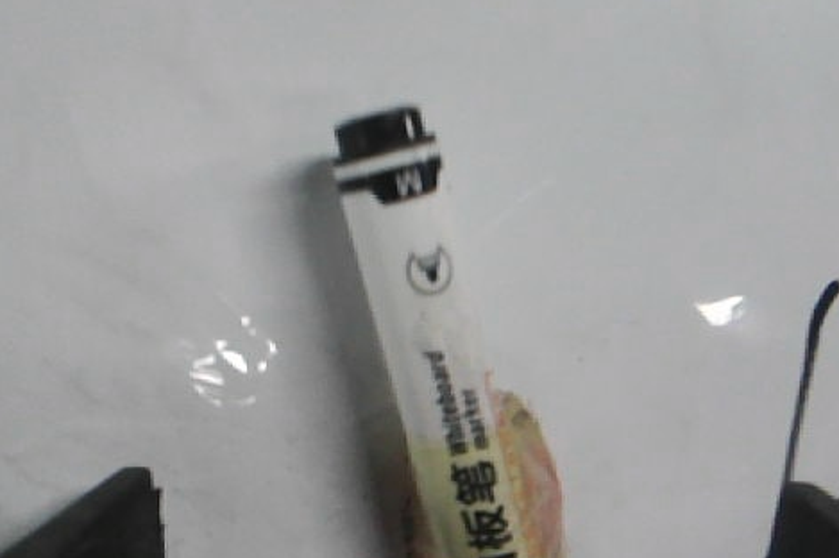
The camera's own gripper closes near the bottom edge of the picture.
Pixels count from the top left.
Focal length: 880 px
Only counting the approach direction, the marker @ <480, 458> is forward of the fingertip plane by 0.7 in.
